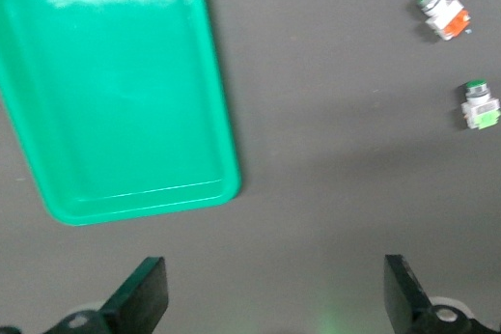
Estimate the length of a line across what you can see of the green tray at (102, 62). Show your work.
Real span ≈ 26.3 cm
Opposite edges: (4, 101), (217, 67)
Span in the image = √((217 - 4)² + (101 - 67)²) = 216 px
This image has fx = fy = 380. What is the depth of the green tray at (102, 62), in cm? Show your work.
Depth = focal length · real span / span in the image = 380 · 26.3 / 216 = 46.3 cm
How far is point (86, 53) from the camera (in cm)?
47.1
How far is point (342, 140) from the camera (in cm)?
53.5
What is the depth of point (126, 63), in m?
0.478
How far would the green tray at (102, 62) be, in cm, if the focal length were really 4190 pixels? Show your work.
Depth = focal length · real span / span in the image = 4190 · 26.3 / 216 = 510.2 cm
